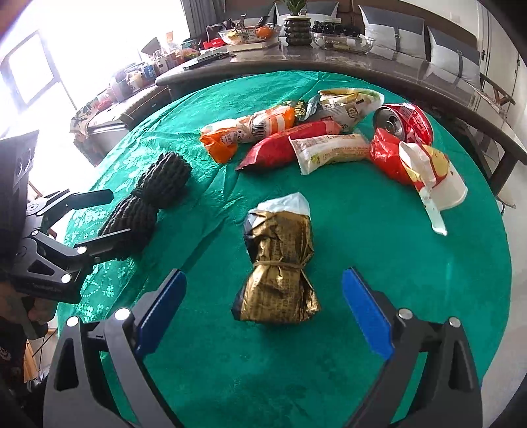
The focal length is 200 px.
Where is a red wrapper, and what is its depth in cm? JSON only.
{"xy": [273, 152], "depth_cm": 18.2}
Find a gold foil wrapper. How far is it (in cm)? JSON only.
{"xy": [277, 293], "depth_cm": 11.2}
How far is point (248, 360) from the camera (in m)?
0.11
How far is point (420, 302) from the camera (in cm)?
10.8
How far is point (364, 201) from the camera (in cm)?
16.5
